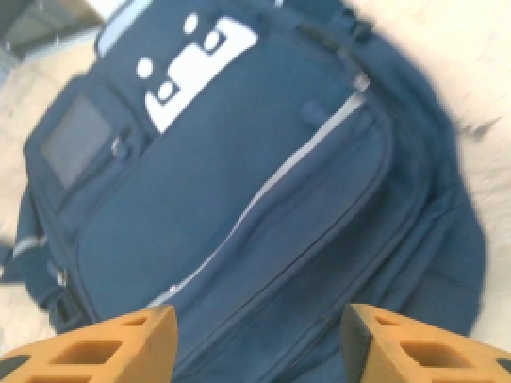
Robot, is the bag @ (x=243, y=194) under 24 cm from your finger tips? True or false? true
